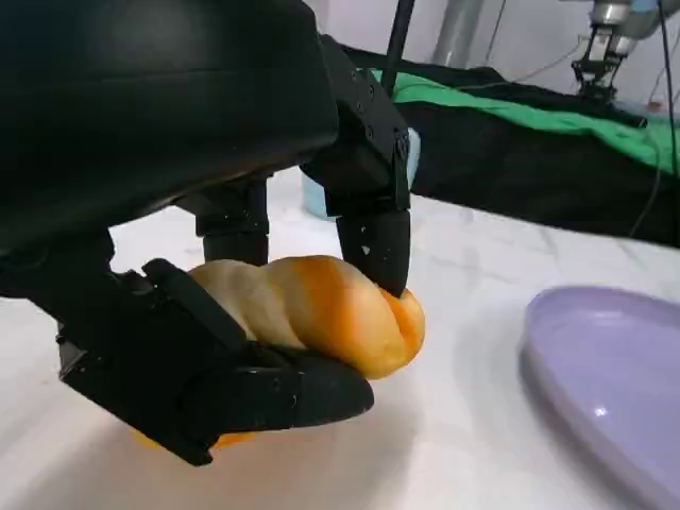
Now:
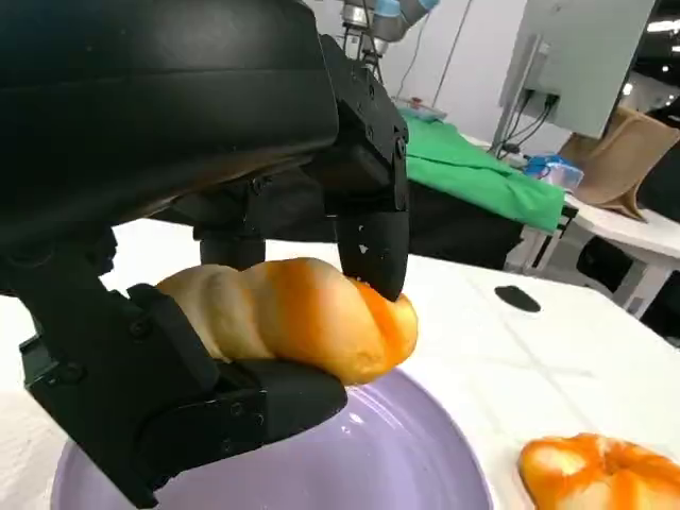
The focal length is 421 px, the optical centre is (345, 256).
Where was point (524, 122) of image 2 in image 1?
out of view
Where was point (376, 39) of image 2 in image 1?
[623, 38]
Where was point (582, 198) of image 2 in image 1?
out of view
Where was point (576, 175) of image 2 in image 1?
out of view
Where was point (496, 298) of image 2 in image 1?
out of view
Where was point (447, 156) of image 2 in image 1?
out of view
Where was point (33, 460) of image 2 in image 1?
[473, 363]
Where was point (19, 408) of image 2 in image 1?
[440, 325]
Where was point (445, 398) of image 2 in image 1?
out of view
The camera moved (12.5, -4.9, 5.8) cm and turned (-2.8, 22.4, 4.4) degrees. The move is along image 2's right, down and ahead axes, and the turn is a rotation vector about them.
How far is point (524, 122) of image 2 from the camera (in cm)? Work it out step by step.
Same point in image 1: out of view, so can't triangulate
Estimated depth ≈ 128.7 cm
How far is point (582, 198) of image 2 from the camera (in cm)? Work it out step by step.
Same point in image 1: out of view, so can't triangulate
Estimated depth ≈ 104.1 cm
